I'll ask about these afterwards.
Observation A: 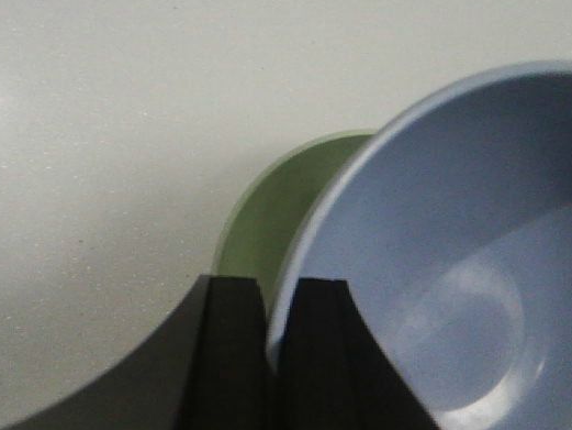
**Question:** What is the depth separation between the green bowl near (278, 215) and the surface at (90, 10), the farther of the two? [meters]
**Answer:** 0.049 meters

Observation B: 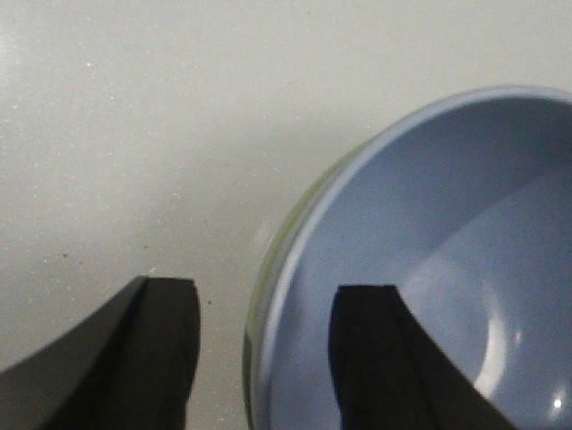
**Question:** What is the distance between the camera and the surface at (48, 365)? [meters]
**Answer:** 0.080 meters

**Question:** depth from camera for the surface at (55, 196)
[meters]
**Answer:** 0.187 meters

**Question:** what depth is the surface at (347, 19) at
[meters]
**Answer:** 0.203 meters

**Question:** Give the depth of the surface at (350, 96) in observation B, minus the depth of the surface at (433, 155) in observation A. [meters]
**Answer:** 0.063 meters

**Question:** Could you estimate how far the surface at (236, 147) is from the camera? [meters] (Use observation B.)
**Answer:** 0.195 meters

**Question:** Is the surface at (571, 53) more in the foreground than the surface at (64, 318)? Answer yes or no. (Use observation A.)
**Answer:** No

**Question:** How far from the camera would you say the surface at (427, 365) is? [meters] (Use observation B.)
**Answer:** 0.090 meters

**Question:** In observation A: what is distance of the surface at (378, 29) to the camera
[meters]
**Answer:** 0.291 meters

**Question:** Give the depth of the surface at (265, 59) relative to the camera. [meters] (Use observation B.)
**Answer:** 0.198 meters

